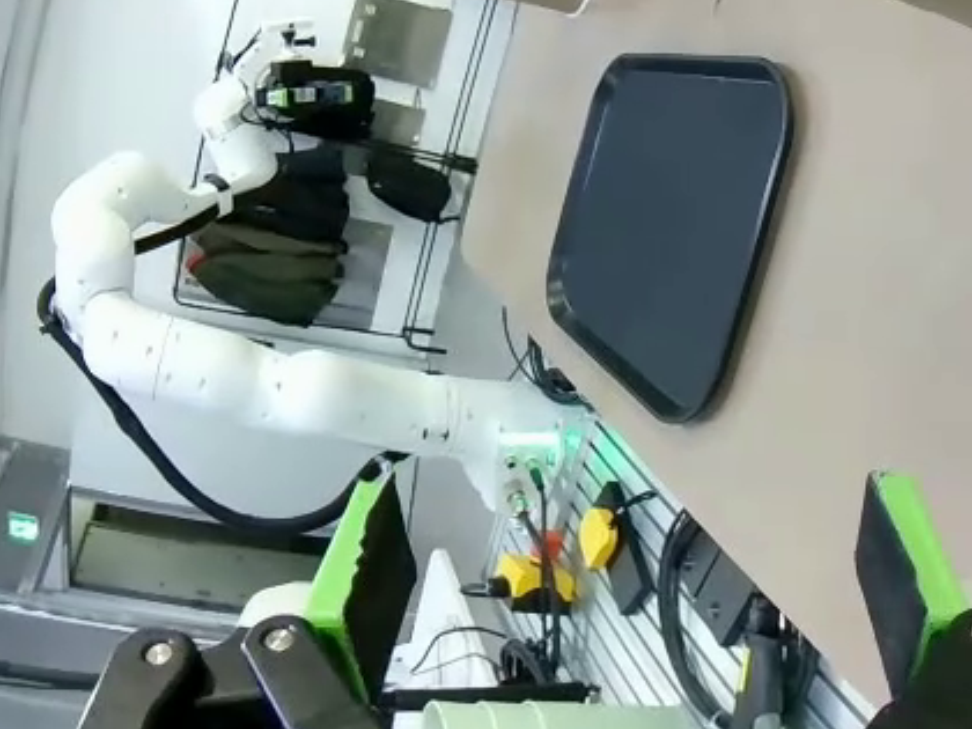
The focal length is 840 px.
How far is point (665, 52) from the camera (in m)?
0.726
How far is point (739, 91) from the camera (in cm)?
59.7
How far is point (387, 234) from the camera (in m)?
4.426
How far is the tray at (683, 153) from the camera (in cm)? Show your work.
Physical size ≈ 26.3 cm
Edge pixels: (623, 386), (708, 59)
Size in the image = √((708 − 623)² + (386 − 59)²) = 338 px
Distance from the camera = focal length × physical size ÷ size in the image = 840 × 26.3 ÷ 338 = 65.4 cm
